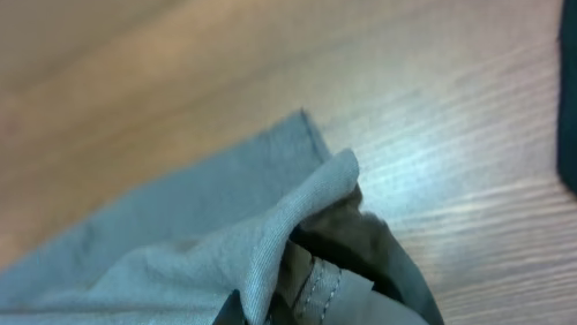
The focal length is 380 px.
### Is it the case that point <377, 5> is closer to the camera than point <81, 131>? Format: JSON
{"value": true}

### How far apart are point <201, 17> and point <449, 190> in real space, point to point? (in cm) Format: JSON
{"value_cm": 38.4}

### How much extra depth does point <201, 17> have over point <371, 160>? (in cm) Format: JSON
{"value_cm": 10.6}

### Give me the range from the camera to point <539, 188>. (in cm) Format: JSON
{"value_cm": 35.7}

